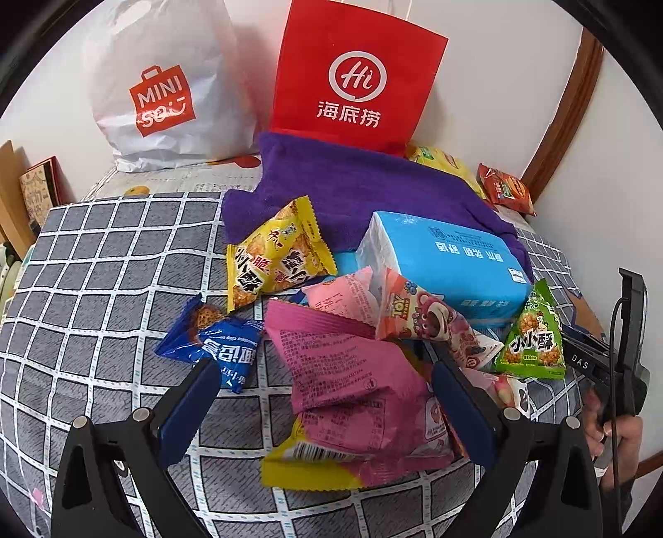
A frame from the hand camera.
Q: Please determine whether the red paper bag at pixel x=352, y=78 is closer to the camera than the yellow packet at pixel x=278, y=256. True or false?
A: false
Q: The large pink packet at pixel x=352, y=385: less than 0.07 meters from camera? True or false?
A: false
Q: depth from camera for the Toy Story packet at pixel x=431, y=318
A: 0.129 meters
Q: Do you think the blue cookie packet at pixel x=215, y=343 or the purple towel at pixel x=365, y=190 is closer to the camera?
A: the blue cookie packet
